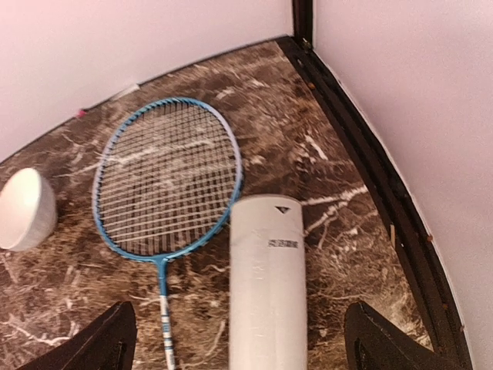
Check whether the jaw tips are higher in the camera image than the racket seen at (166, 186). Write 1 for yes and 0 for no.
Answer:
0.
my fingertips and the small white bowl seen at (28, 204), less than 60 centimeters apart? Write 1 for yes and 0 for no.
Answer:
1
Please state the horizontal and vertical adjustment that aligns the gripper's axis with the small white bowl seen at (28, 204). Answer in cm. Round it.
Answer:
32 centimeters to the left / 7 centimeters down.
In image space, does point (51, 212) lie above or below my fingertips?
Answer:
Above.
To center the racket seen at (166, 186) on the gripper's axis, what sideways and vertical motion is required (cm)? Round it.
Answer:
9 centimeters to the left / 5 centimeters down.
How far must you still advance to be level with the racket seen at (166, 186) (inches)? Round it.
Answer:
9 inches.
